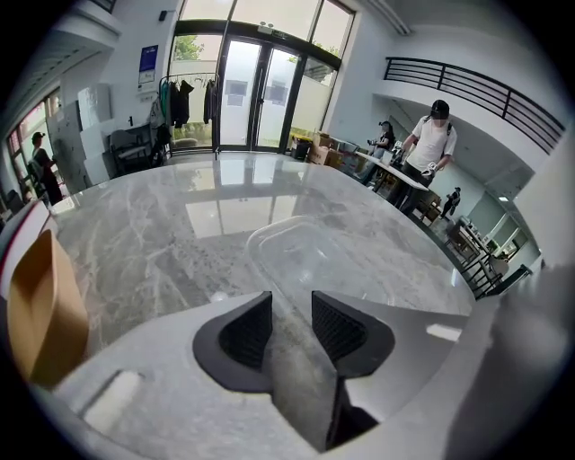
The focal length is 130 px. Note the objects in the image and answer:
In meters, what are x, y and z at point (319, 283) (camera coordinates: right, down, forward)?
(0.030, 0.059, 0.132)

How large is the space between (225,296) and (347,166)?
161.09 inches

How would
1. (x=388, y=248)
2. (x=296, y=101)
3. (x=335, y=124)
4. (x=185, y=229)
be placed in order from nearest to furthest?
(x=185, y=229) < (x=388, y=248) < (x=296, y=101) < (x=335, y=124)

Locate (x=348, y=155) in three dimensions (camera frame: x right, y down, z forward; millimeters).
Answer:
(1537, -1878, 3221)

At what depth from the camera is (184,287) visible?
0.311 ft

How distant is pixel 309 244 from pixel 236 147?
339.7 centimetres

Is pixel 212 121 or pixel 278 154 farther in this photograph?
pixel 278 154

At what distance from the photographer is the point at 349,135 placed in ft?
10.577

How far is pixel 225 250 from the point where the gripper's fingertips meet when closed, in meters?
0.086

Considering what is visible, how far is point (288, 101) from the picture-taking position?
242.3 centimetres

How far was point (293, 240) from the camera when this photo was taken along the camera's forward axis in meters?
0.169

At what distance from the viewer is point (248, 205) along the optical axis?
0.200 meters

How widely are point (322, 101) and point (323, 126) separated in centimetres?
63.9

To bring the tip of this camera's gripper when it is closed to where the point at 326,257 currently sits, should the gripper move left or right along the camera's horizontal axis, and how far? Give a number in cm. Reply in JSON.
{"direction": "right", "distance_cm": 3.6}

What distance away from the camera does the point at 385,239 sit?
0.222 m

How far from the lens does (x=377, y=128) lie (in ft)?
10.953

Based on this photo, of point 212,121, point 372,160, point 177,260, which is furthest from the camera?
point 212,121

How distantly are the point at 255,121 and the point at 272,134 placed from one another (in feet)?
1.658

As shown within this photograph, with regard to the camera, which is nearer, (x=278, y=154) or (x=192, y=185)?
(x=192, y=185)

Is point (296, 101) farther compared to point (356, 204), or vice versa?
point (296, 101)

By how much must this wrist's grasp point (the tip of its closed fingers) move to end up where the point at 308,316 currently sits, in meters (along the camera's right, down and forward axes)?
(0.008, 0.025, -0.006)

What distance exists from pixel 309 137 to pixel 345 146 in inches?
38.02

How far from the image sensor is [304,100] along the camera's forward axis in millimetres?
2514

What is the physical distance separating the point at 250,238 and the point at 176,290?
92 mm

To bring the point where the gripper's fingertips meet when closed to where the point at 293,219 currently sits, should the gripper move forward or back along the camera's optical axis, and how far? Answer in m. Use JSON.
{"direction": "forward", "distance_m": 0.090}

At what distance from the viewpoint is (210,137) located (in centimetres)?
231.0

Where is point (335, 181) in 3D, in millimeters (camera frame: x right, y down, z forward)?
(135, -135, 384)
